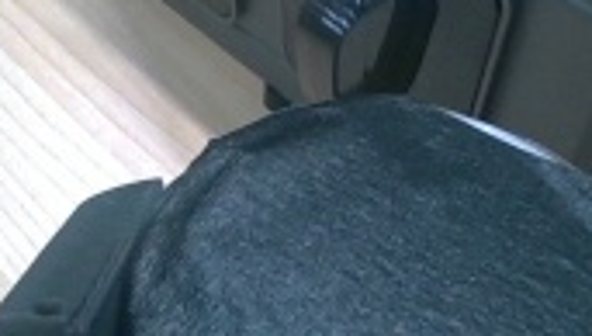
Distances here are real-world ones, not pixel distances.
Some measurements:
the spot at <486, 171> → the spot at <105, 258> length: 1.7 inches
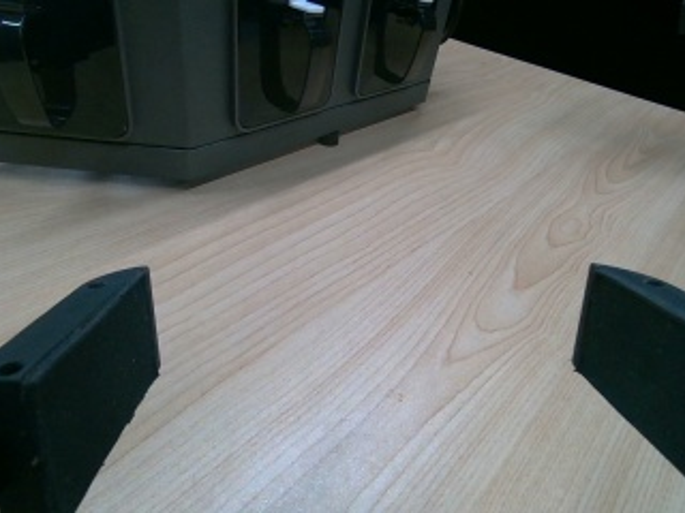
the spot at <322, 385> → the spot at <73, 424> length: 5.0 inches
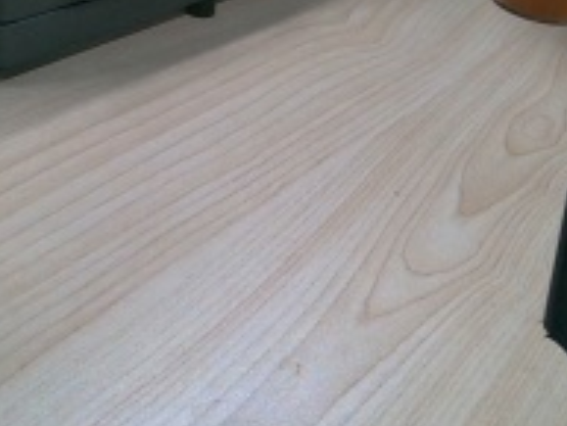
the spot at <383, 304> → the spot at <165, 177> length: 3.6 inches
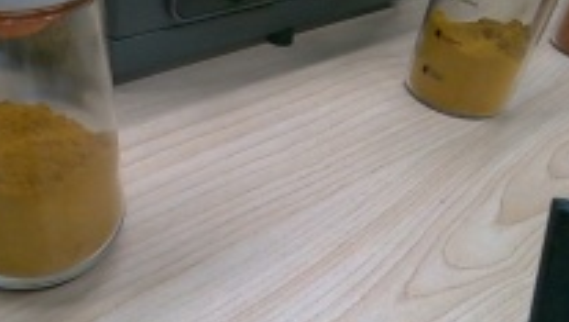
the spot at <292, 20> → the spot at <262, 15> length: 1.2 inches
